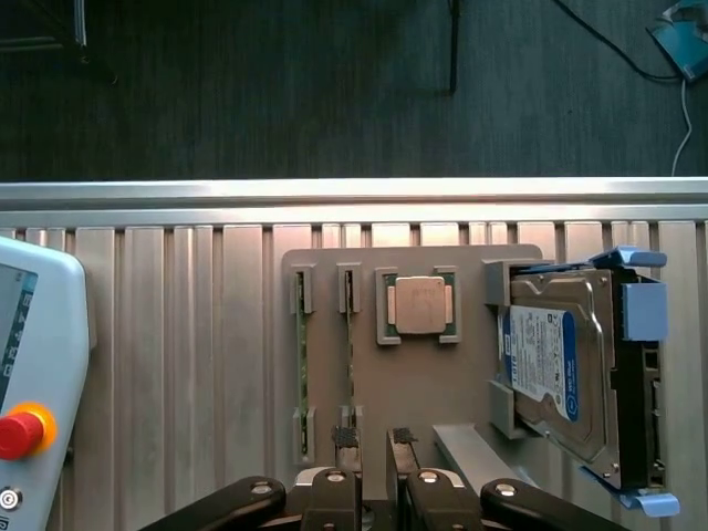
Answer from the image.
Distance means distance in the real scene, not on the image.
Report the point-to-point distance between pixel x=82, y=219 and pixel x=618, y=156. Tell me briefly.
approx 1375 millimetres
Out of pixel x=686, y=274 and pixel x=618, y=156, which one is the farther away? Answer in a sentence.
Pixel x=618, y=156 sits farther back.
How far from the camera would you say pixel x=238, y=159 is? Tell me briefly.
Estimated at 1199 millimetres.
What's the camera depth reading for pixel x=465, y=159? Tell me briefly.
Looks like 1231 millimetres.
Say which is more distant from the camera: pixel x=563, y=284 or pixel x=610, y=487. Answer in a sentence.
Pixel x=563, y=284, it's more distant.
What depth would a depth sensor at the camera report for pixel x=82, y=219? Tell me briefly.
Estimated at 348 millimetres.
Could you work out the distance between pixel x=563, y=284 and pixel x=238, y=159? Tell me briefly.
1099 millimetres or so.
